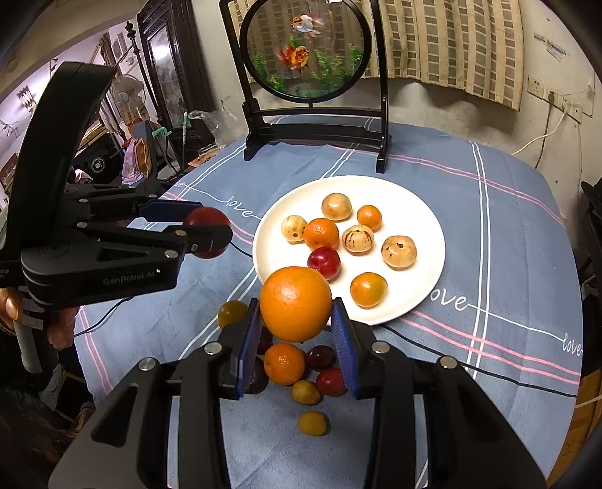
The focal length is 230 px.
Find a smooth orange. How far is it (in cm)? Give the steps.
Position in the image: (295, 298)
Edges: (295, 266), (295, 342)
Apparent size = 342 - 266 = 76 px
Physical size ≈ 3.6 cm
Depth = focal length · physical size / apparent size = 230 · 3.6 / 76 = 10.9 cm
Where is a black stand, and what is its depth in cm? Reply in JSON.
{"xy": [262, 133], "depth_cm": 57.5}
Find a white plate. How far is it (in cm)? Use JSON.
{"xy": [406, 216], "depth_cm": 31.4}
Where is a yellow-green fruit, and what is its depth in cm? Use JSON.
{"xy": [306, 392], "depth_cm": 18.5}
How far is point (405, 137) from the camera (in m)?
0.496
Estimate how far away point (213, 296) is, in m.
0.302
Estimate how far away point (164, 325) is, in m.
0.278
